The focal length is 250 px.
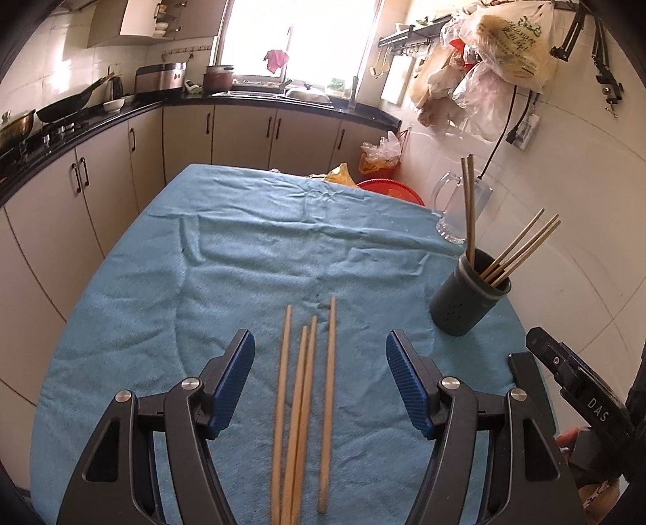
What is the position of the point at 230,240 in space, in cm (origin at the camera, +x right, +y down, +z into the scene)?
(-12.9, -4.2, 33.7)

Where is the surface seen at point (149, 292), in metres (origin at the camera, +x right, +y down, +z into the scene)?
(-0.200, 0.027, 0.239)

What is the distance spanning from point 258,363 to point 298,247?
0.187 meters

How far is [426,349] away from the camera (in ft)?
0.913

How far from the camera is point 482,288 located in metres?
0.244

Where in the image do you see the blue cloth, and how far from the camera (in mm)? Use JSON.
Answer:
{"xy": [161, 283], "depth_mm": 253}

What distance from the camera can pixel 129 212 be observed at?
3.382 feet

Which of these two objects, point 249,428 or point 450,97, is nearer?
point 249,428

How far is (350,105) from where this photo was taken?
1.507 metres

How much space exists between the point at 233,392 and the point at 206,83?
6.241 ft

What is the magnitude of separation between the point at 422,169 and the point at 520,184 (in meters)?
0.569

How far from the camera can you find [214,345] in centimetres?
22.1

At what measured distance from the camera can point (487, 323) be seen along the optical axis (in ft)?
1.102

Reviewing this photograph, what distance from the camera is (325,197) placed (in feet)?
1.635

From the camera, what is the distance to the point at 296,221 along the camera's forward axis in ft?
1.335

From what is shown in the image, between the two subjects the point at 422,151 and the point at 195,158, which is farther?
the point at 195,158

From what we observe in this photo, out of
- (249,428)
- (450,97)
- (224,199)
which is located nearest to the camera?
(249,428)

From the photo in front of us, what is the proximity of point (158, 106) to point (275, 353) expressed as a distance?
60.42 inches
